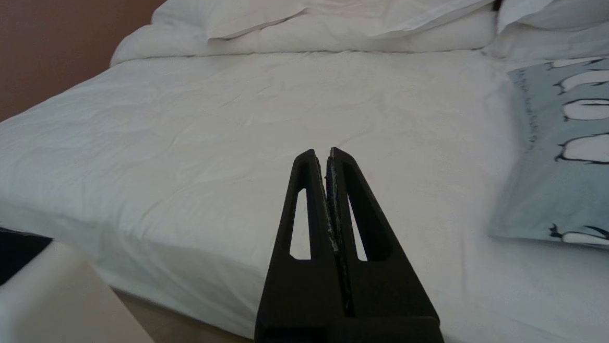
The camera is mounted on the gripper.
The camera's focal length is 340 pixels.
<question>Given the spot at [327, 26] and the penguin pillow at [571, 156], return the one farther from the camera.
(a) the spot at [327, 26]
(b) the penguin pillow at [571, 156]</question>
<answer>a</answer>
<question>distance camera the spot at [457, 26]
(a) 159.5 centimeters
(b) 110.6 centimeters
(c) 76.7 centimeters</question>
<answer>b</answer>
<question>is the spot at [412, 163] behind the spot at [322, 61] depth-wise
(a) Yes
(b) No</question>
<answer>b</answer>
<question>How far away does the spot at [230, 202] sit from the point where this was shot?
(a) 98.6 centimeters
(b) 48.8 centimeters
(c) 69.4 centimeters
(d) 34.3 centimeters</question>
<answer>c</answer>
<question>How far does the camera sit from the spot at [472, 163]?
(a) 68.5 centimeters
(b) 103.8 centimeters
(c) 45.2 centimeters</question>
<answer>a</answer>
